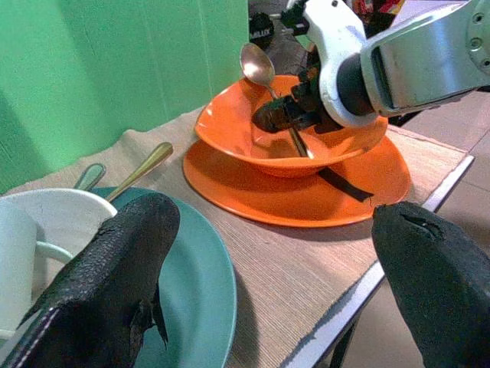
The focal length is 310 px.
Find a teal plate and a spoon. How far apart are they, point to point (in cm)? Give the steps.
Teal plate: pixel (197, 287), depth ≈ 20.3 cm
Spoon: pixel (164, 149), depth ≈ 27.8 cm
Gap in the image plane ≈ 10.7 cm
Depth gap = 27.8 - 20.3 = 7.5 cm
Total distance = √(gap in the image plane² + depth gap²) = √(10.7² + 7.5²) = 13.1 cm
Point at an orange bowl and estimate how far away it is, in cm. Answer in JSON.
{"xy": [225, 126], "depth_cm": 32.2}
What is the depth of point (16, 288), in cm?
15.8
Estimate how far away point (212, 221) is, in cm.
26.4
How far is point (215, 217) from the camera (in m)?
0.268
